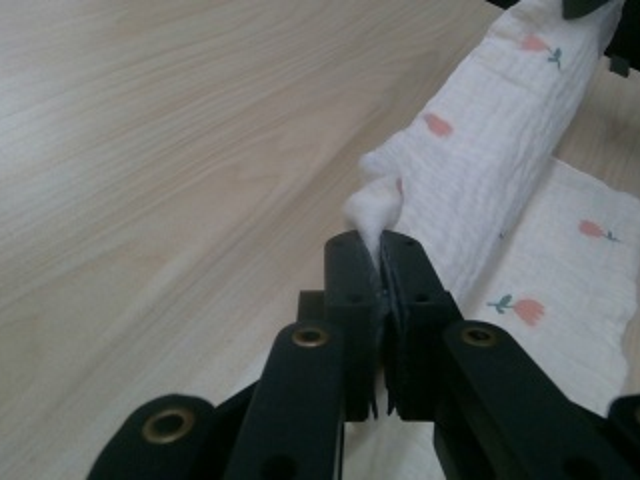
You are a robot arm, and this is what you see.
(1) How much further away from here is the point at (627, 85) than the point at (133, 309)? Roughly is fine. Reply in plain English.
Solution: 261 mm farther.
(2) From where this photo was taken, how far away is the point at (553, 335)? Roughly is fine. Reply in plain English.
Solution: It's 216 mm away.
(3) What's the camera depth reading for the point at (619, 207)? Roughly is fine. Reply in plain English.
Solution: It's 297 mm away.
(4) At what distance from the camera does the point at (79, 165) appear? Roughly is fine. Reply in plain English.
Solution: It's 225 mm away.
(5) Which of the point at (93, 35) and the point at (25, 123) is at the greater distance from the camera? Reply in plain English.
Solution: The point at (93, 35), it's more distant.
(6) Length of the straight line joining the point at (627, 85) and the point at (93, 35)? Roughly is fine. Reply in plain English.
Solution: Looks like 498 mm.
